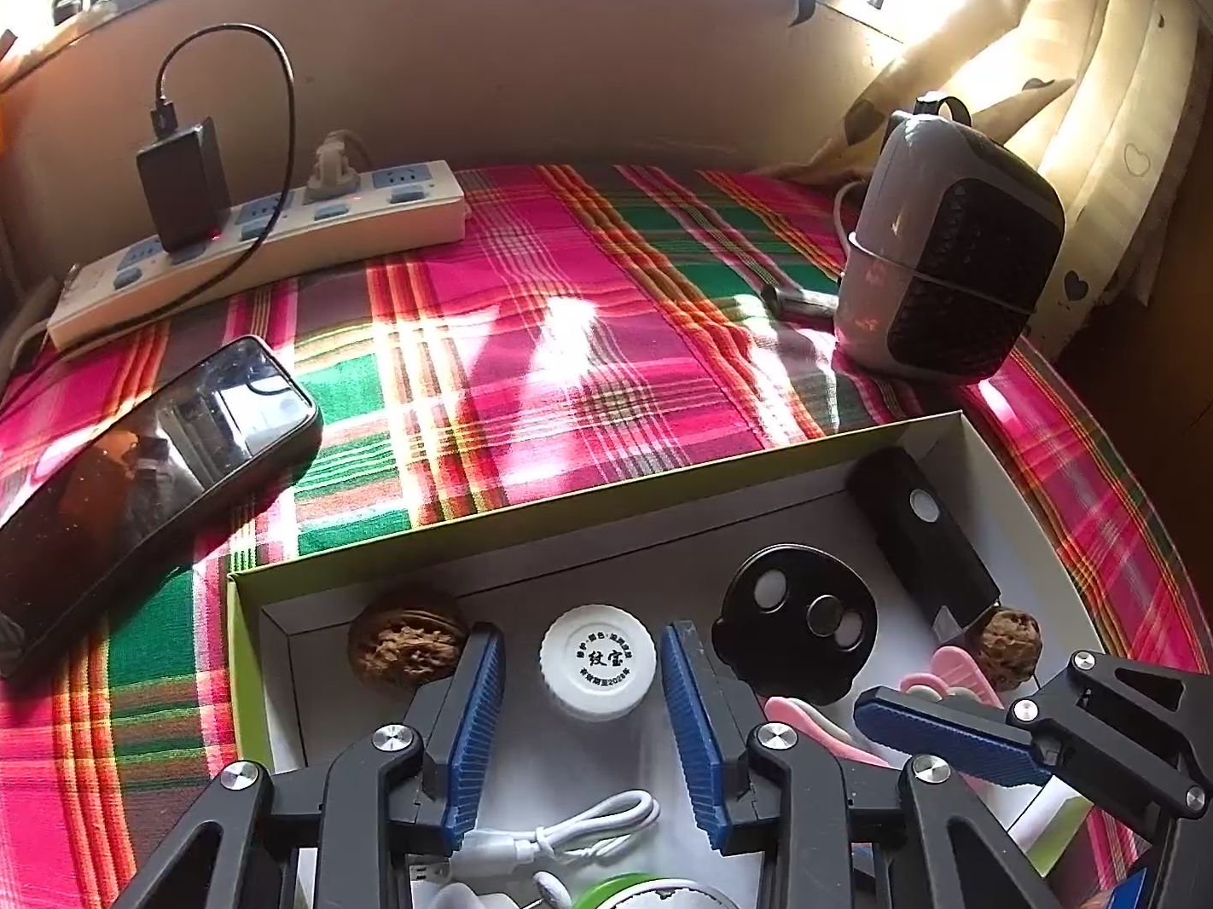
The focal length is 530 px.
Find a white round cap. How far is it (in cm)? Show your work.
Location: (599, 661)
Endpoints: (555, 620), (639, 704)
Apparent size = sqrt((639 - 555)^2 + (704 - 620)^2) = 119 px
True size ≈ 2.7 cm
Depth = focal length * true size / apparent size = 530 * 2.7 / 119 = 12.0 cm
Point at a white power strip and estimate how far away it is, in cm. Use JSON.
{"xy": [266, 239], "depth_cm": 20.7}
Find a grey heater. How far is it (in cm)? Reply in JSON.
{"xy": [948, 256], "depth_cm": 16.4}
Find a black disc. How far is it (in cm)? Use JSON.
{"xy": [794, 619], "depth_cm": 12.6}
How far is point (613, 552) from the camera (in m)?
0.146
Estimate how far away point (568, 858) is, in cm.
10.3
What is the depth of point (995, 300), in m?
0.176
